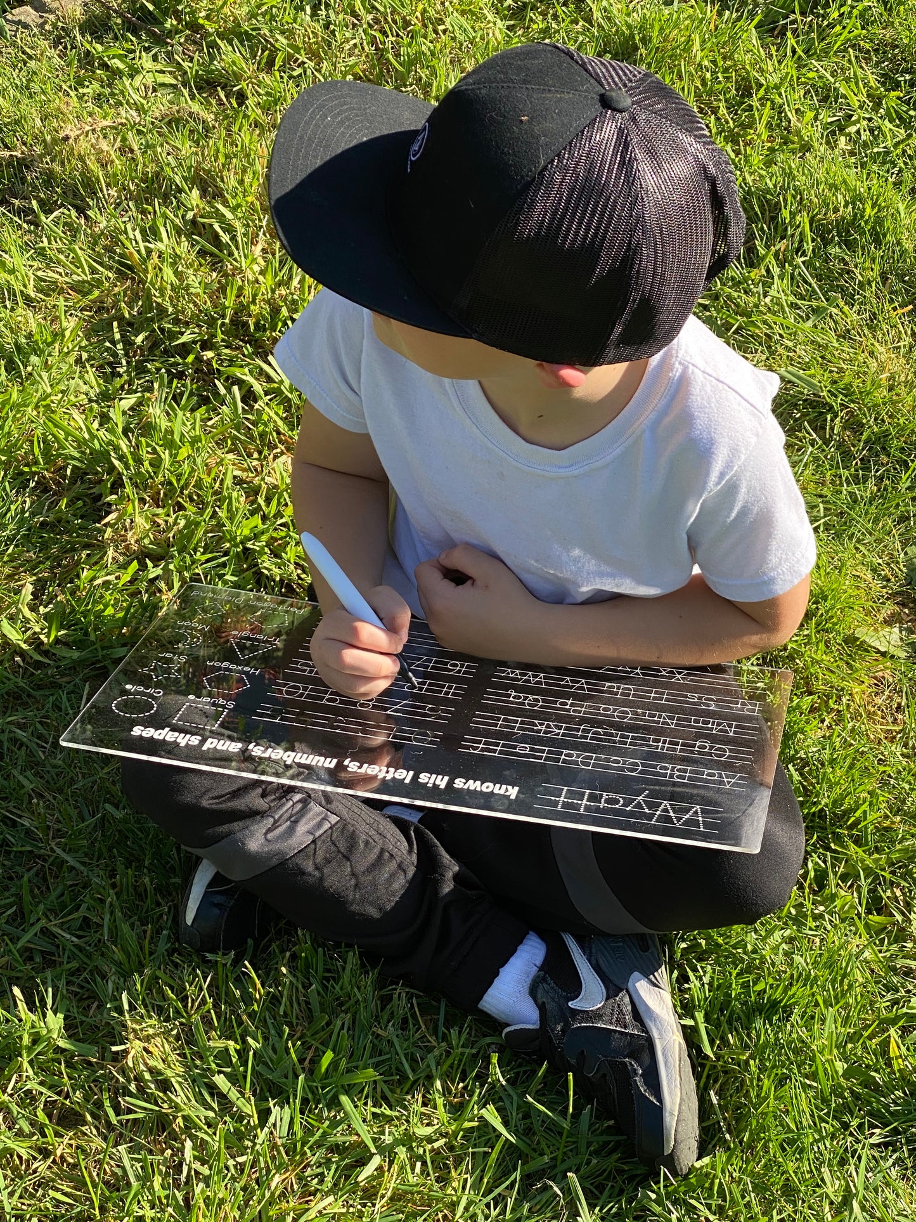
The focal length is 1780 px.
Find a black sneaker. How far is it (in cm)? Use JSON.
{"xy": [618, 1039], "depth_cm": 110.0}
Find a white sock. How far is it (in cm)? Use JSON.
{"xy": [516, 985], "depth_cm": 113.4}
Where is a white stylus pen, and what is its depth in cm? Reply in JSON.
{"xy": [346, 590], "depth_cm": 107.9}
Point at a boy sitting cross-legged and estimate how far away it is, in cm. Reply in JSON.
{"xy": [544, 522], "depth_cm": 107.5}
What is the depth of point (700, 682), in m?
1.135
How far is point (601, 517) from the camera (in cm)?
105.8
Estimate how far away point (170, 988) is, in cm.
113.7
